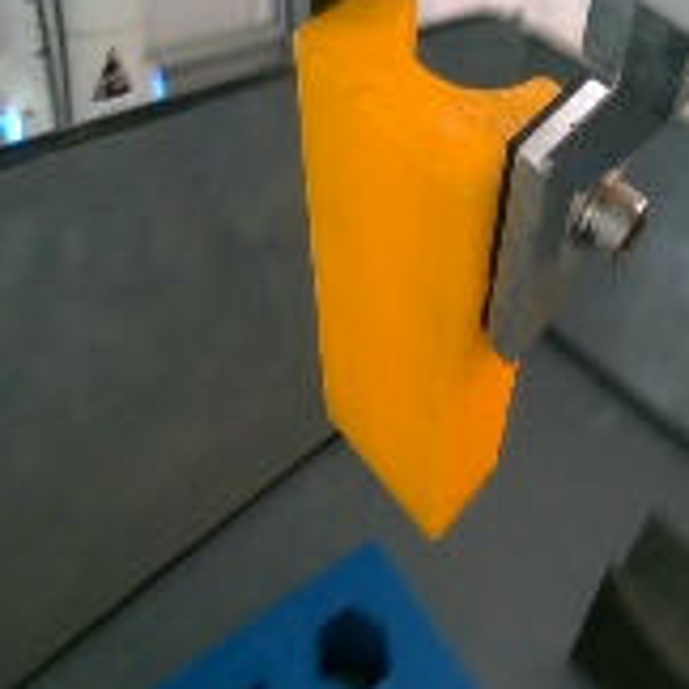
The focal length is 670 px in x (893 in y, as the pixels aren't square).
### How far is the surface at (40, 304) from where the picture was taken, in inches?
15.9

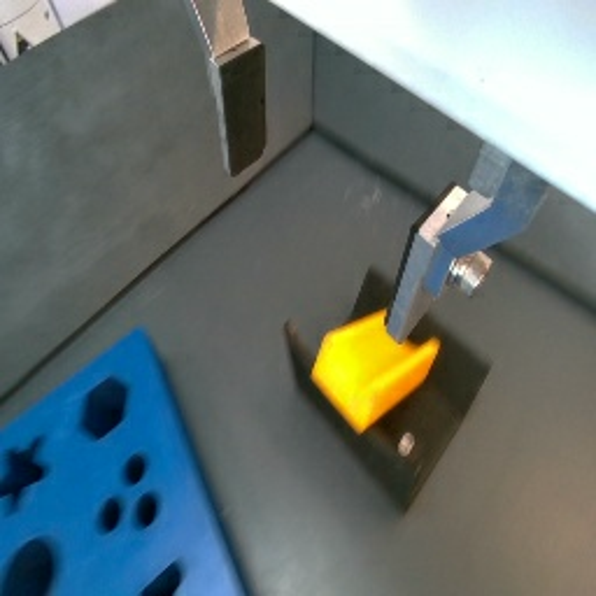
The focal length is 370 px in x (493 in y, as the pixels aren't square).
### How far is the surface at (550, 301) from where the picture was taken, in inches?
13.3

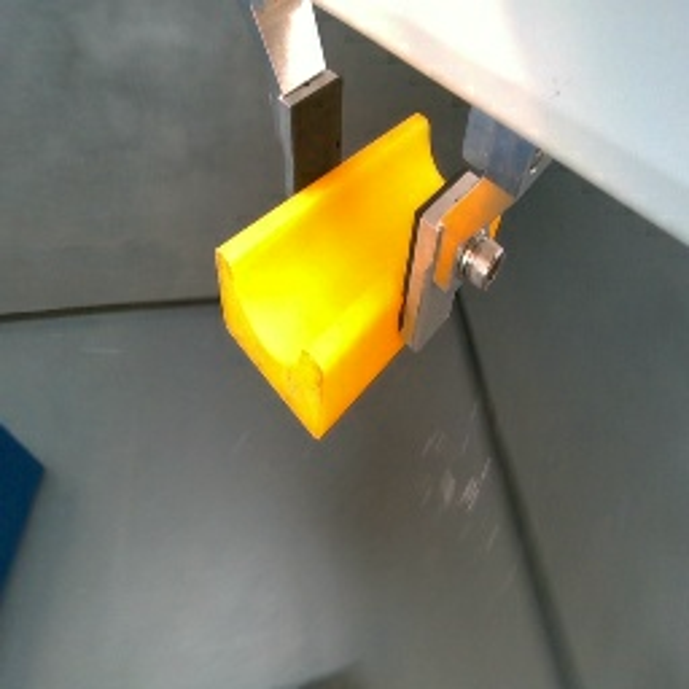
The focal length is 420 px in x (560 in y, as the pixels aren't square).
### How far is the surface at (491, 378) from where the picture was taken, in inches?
11.8

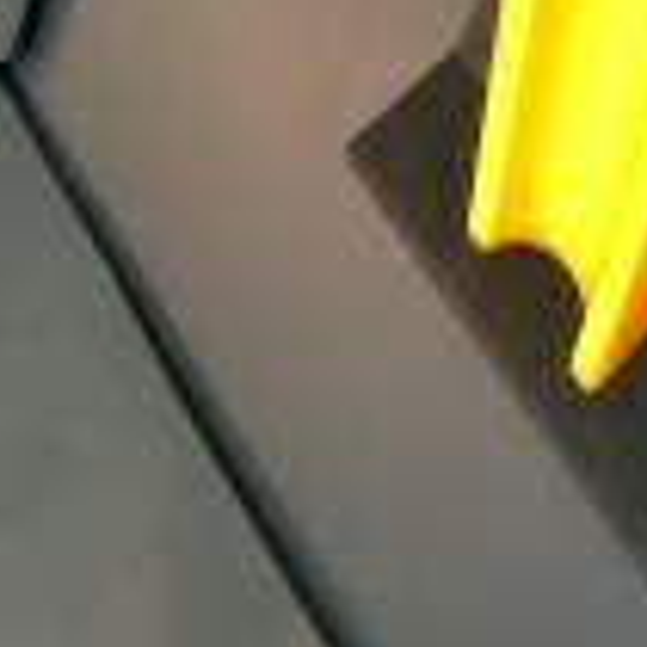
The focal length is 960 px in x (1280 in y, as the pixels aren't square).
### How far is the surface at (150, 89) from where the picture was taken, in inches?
14.7

